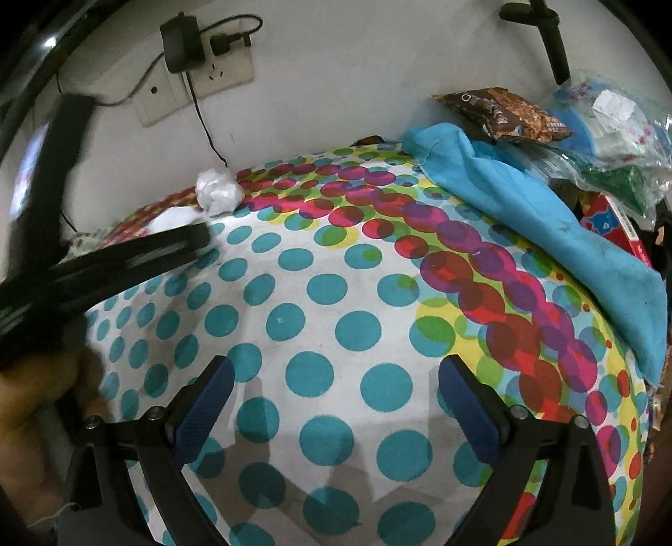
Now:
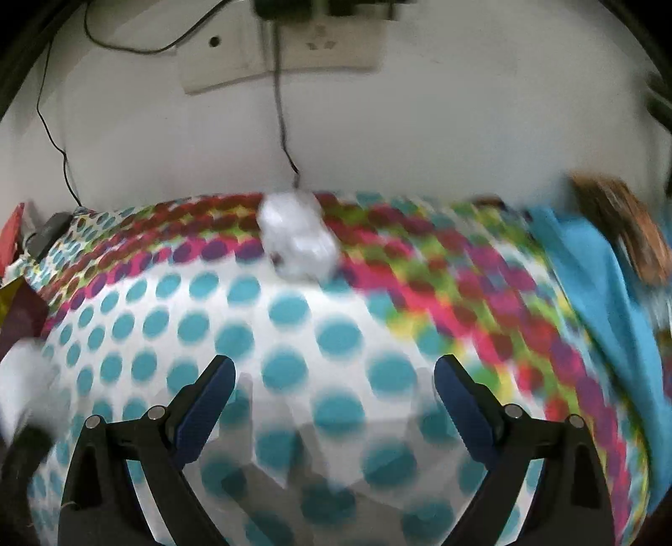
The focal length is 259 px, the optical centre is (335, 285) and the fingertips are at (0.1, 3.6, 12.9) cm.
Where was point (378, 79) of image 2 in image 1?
[258, 84]
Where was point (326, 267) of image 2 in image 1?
[235, 203]
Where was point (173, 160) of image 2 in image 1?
[143, 175]
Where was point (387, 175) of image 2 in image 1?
[286, 146]
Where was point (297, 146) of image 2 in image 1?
[221, 144]
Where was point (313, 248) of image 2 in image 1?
[224, 194]
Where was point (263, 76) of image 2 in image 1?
[188, 105]
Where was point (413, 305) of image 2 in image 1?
[287, 208]
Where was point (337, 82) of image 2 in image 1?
[233, 95]
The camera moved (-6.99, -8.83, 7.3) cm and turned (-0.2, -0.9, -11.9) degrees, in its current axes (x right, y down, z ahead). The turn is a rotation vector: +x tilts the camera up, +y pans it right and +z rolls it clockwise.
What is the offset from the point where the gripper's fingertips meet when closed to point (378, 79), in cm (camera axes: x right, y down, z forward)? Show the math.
Same point in image 1: (258, 84)
Lens distortion: too large to triangulate
Depth ~ 14.9 cm
Right of the camera ~ 3.3 cm
Down from the camera ~ -15.7 cm
From the fingertips = (right, down, depth) - fingertips = (3.3, -15.7, 14.9) - (0.1, 3.6, 12.9) = (3.2, -19.3, 2.0) cm
Between the fingers? no
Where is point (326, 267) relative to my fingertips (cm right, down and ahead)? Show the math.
Same point in image 1: (235, 203)
Lens distortion: too large to triangulate
Depth ~ 15.4 cm
Right of the camera = (x - centre x) * depth / focal length = (326 - 335) * 15.4 / 259 = -0.5 cm
Down from the camera = (y - centre y) * depth / focal length = (267 - 285) * 15.4 / 259 = -1.1 cm
From the fingertips = (right, down, depth) - fingertips = (-0.5, -1.1, 15.4) - (0.1, 3.6, 12.9) = (-0.6, -4.7, 2.5) cm
Between the fingers? no
